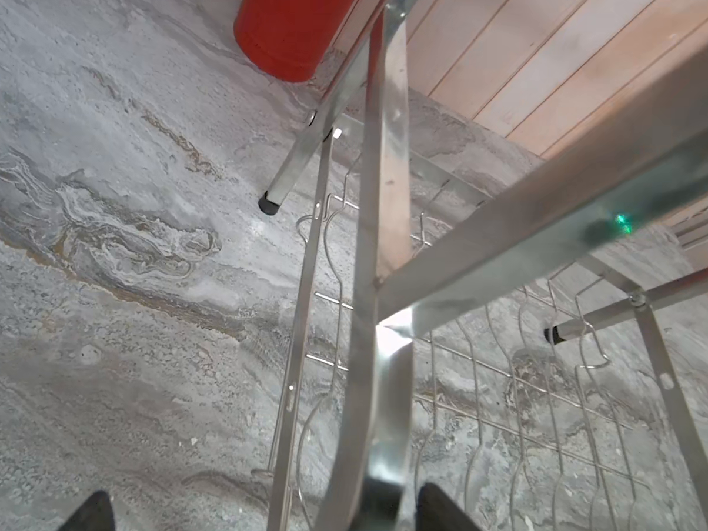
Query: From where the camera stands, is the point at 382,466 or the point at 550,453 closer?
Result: The closer one is the point at 382,466.
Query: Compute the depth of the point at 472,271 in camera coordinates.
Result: It's 9.3cm away.
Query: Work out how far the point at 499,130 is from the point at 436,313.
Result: Approximately 58.7cm.
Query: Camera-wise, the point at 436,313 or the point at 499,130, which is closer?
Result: That would be the point at 436,313.
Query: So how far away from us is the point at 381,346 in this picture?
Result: Roughly 10.7cm from the viewpoint.
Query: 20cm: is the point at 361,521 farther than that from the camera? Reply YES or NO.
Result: NO
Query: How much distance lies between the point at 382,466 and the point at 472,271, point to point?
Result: Best guess: 4.7cm.
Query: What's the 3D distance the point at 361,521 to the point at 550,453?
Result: The distance is about 32.6cm.
